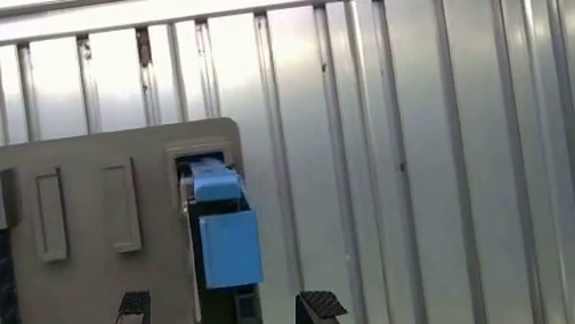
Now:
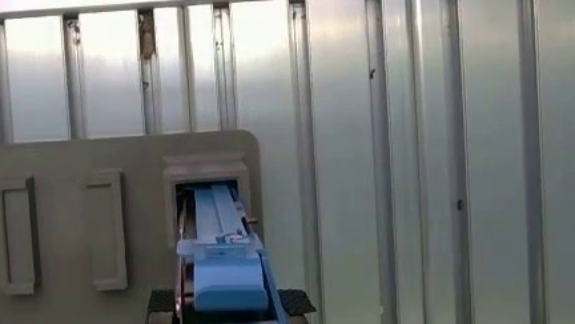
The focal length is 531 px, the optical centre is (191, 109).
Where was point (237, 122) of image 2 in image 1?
[220, 111]
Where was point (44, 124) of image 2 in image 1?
[66, 124]
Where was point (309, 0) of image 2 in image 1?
[270, 13]
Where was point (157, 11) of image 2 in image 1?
[151, 28]
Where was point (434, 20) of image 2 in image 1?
[368, 22]
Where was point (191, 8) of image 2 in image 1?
[177, 25]
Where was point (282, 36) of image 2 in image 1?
[251, 42]
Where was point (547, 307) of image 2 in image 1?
[477, 243]
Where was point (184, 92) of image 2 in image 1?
[176, 92]
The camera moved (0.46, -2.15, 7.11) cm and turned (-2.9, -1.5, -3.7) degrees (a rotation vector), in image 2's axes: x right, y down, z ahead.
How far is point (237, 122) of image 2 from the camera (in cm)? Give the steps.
Match in image 1: (220, 111)
Lens distortion: small
Corrected for the turn = (220, 111) rotated by (2.9, 1.5, 3.7) degrees = (235, 86)
Shift in y = 86 − 122 = -36 px
Pixels from centre = 86 − 109 = -23 px
Depth = (focal length × move down − pixels from centre × move ahead) / shift = (531 × (-2.15) − (-23) × 7.11) / (-36) = (-1141.65 − (-163.53)) / (-36) = -978.12 / (-36) = 27.2 cm
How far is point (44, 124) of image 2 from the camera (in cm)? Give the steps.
Match in image 1: (66, 124)
Lens distortion: small
Corrected for the turn = (66, 124) rotated by (2.9, 1.5, 3.7) degrees = (81, 90)
Shift in x = 81 − 44 = 37 px
Pixels from centre = 81 − 191 = -110 px
Depth = (focal length × move right − pixels from centre × move ahead) / shift = (531 × 0.46 − (-110) × 7.11) / 37 = (244.26 − (-782.1)) / 37 = 1026.36 / 37 = 27.7 cm
